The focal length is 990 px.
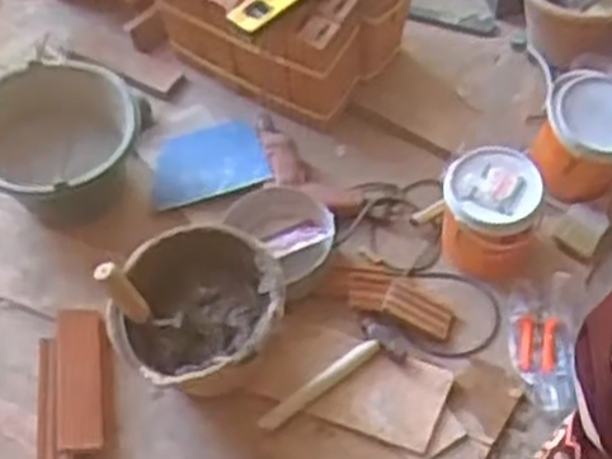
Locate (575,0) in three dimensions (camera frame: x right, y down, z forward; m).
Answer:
(0.485, -0.411, 1.771)

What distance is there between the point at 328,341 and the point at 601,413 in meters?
1.18

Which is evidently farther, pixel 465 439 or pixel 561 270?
pixel 561 270

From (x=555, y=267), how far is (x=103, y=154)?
767mm

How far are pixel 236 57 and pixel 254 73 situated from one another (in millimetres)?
39

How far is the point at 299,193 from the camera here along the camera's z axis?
1.66 metres

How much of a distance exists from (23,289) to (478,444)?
2.516 ft

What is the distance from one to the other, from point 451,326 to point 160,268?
1.550 feet

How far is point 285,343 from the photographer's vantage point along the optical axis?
1.56 m

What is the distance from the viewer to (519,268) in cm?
159.9

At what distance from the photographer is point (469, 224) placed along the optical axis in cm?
153.1

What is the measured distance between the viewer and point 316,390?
153.5 centimetres

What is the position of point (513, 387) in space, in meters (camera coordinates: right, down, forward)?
(0.326, 0.247, 1.521)

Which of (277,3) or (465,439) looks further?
(277,3)

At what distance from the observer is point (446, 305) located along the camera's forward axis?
63.62 inches

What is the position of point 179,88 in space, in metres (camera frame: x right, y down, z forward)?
(-0.228, -0.257, 1.881)

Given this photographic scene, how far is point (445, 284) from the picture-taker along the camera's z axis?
64.45 inches

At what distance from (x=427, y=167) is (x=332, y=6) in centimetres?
32.3

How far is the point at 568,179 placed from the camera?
163.9cm

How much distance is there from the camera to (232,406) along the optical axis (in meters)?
1.53
